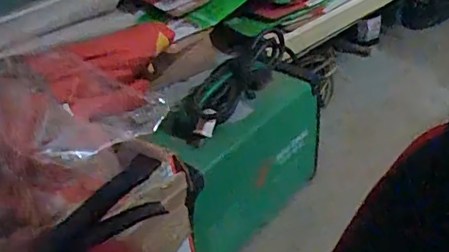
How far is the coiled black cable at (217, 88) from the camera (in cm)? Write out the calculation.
Opposite edges: (171, 136), (283, 33)
True size ≈ 24.6 cm
Apparent size = sqrt((283 - 171)^2 + (136 - 33)^2) = 152 px
Focal length ≈ 500 px
Depth = focal length * true size / apparent size = 500 * 24.6 / 152 = 80.9 cm
